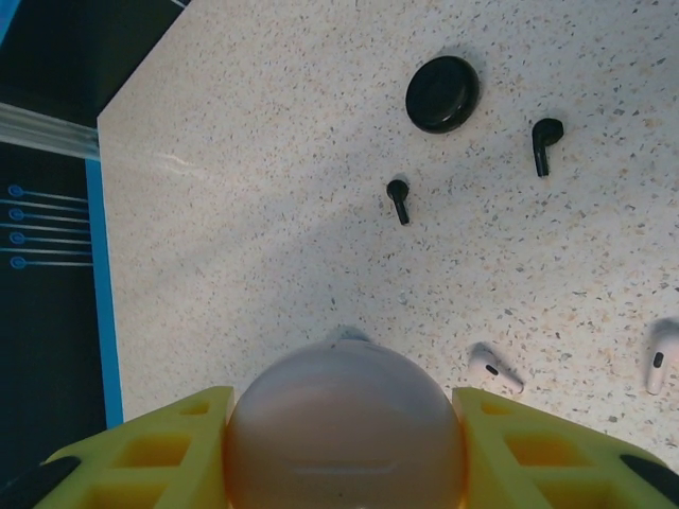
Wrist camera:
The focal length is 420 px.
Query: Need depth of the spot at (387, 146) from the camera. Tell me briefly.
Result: About 31.0 cm.
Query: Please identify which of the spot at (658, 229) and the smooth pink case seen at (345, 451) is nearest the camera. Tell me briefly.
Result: Should be the smooth pink case seen at (345, 451).
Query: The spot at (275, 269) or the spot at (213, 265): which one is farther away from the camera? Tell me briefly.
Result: The spot at (213, 265) sits farther back.
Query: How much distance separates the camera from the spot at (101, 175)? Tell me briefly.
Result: I'd estimate 67.0 cm.
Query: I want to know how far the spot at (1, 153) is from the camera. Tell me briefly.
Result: About 61.2 cm.
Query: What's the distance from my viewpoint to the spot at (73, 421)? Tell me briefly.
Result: Approximately 57.6 cm.
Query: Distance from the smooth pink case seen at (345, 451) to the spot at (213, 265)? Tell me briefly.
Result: I'd say 38.9 cm.
